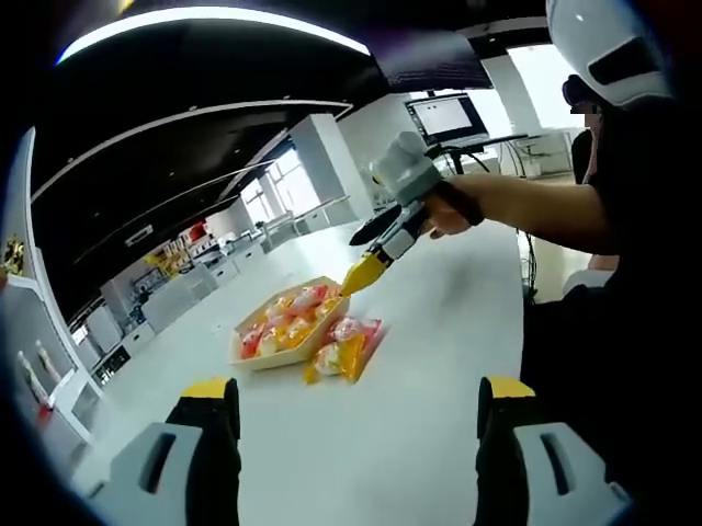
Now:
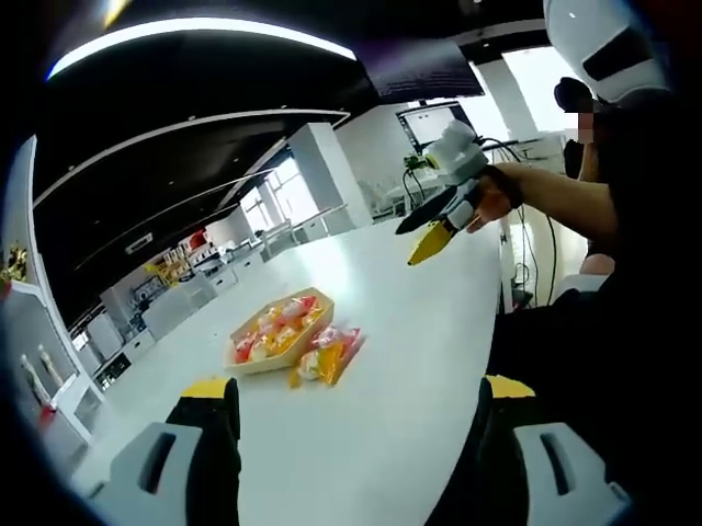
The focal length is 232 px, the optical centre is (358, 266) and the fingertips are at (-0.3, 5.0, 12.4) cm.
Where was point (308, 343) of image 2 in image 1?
[325, 335]
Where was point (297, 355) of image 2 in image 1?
[313, 349]
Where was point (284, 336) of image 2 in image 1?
[297, 328]
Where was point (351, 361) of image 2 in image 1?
[373, 354]
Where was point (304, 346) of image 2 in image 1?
[320, 339]
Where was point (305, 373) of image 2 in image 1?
[323, 368]
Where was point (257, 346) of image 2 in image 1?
[266, 339]
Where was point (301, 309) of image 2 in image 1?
[313, 299]
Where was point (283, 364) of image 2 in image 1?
[297, 358]
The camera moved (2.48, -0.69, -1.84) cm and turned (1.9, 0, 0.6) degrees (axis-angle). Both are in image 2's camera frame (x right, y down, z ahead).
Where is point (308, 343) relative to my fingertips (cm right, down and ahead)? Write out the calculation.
Match in image 1: (325, 335)
Lens distortion: too large to triangulate
Depth ≈ 28.2 cm
Right of the camera ≈ -6.4 cm
Down from the camera ≈ 9.9 cm
Offset = (right, down, depth) - fingertips = (-6.4, 9.9, 28.2) - (-0.3, 5.0, 12.4) = (-6.1, 4.9, 15.8) cm
Is that point where the fingertips would close? no
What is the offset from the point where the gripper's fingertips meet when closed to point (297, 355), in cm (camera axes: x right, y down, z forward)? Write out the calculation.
Match in image 1: (313, 349)
Lens distortion: too large to triangulate
Depth ≈ 27.0 cm
Right of the camera ≈ -7.6 cm
Down from the camera ≈ 11.2 cm
Offset = (right, down, depth) - fingertips = (-7.6, 11.2, 27.0) - (-0.3, 5.0, 12.4) = (-7.3, 6.2, 14.6) cm
Is that point where the fingertips would close? no
